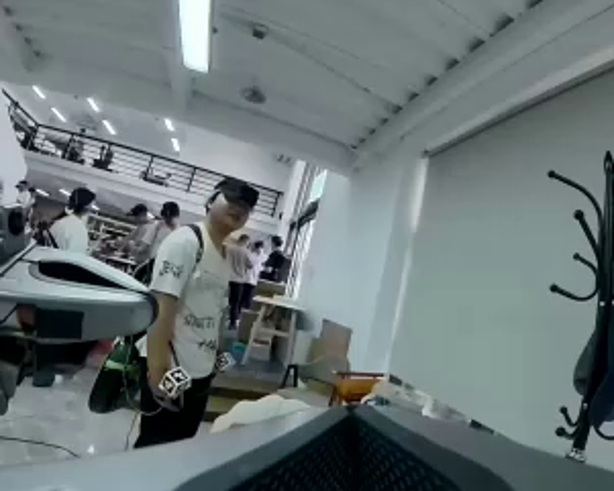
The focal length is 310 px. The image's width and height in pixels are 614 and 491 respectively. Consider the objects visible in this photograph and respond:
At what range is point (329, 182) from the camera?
4239 millimetres

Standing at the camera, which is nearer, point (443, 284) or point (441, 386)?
point (441, 386)

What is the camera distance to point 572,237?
105.4 cm

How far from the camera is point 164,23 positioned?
1.966 m

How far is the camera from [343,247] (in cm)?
314.2

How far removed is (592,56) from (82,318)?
6.267 feet

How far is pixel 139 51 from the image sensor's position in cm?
240.7

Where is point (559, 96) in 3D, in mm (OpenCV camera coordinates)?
(1321, -834, 1236)

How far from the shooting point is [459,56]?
172.5 centimetres

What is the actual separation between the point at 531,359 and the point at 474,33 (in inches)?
74.15

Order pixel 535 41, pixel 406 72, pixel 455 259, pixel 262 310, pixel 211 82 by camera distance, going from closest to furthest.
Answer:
pixel 535 41 < pixel 455 259 < pixel 406 72 < pixel 211 82 < pixel 262 310

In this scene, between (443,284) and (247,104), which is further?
(247,104)

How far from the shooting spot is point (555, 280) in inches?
42.88

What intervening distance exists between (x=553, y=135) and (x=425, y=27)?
1022mm

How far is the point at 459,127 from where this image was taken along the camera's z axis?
6.244ft

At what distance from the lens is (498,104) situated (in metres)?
1.554

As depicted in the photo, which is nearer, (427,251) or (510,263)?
(510,263)

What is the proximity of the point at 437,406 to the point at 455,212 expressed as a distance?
4.114 ft

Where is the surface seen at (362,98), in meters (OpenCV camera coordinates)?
(0.443, -1.266, 2.487)

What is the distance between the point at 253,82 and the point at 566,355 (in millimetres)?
2514

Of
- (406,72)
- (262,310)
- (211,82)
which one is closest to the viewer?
(406,72)

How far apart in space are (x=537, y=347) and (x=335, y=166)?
2701 millimetres

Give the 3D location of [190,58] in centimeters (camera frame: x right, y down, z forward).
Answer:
(-81.6, -126.5, 191.4)
